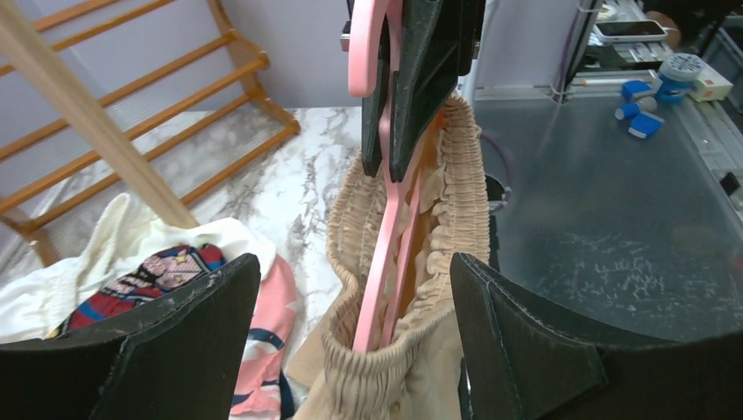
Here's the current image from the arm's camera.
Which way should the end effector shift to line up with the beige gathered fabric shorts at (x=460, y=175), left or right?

right

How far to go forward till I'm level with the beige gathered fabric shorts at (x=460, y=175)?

12.9 centimeters

